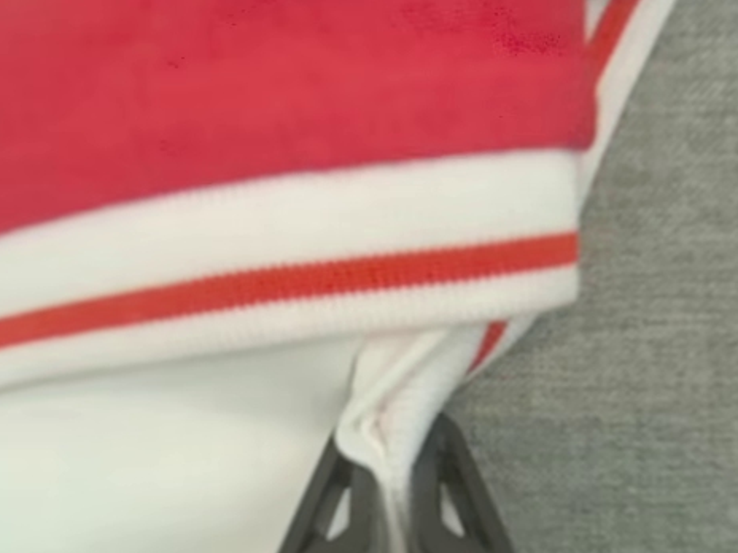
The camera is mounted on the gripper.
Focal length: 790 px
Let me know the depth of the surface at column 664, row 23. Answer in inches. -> about 4.3 inches
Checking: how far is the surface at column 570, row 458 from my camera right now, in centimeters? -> about 10.5 centimeters
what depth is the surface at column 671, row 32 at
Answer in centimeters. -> about 10.9 centimeters
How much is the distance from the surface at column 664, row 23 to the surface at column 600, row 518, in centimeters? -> about 6.7 centimeters
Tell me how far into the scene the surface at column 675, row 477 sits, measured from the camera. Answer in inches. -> about 4.1 inches
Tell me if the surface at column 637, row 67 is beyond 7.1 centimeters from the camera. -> yes
